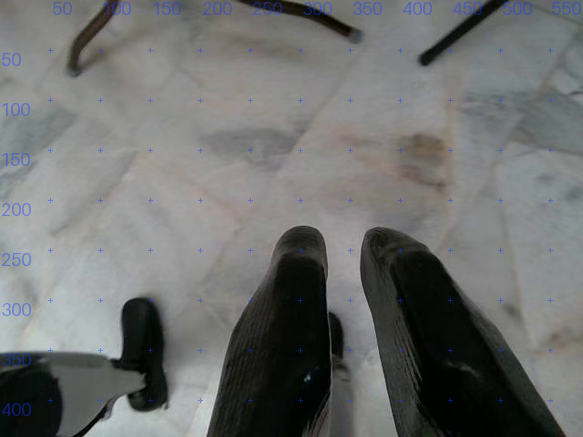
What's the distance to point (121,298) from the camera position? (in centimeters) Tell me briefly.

About 69.5 cm from the camera.

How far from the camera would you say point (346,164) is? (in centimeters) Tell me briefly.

Estimated at 68.9 cm.

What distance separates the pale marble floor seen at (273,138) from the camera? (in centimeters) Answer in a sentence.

It's 71.9 cm away.

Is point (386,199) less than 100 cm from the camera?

yes

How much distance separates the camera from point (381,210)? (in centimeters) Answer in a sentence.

It's 66.8 cm away.

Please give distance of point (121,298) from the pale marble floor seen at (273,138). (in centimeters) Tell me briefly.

Around 42.4 cm, point to point.

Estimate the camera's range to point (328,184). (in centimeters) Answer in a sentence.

The camera is 68.4 cm from point (328,184).

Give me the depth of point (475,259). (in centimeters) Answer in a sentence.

It's 64.1 cm away.

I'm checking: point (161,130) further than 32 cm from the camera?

yes

